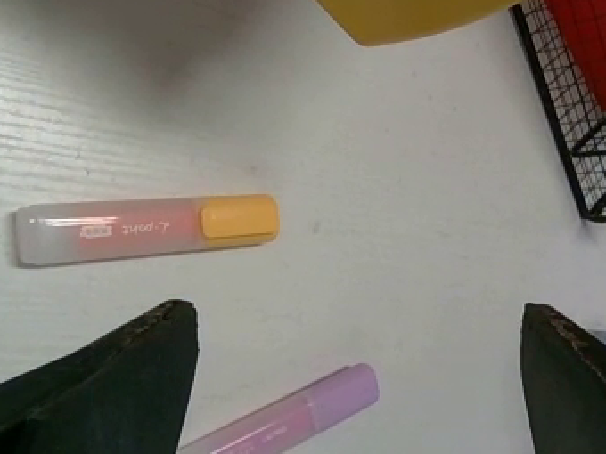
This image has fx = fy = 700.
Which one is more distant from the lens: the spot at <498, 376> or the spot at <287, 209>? That would be the spot at <498, 376>.
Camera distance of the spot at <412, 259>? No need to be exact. The depth is 420 mm.
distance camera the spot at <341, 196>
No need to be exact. Maybe 387 mm.
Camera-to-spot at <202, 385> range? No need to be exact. The spot at <202, 385> sits about 332 mm away.
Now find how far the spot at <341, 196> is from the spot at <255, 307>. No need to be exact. 80 mm
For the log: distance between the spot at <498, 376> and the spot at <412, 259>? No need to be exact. roughly 116 mm
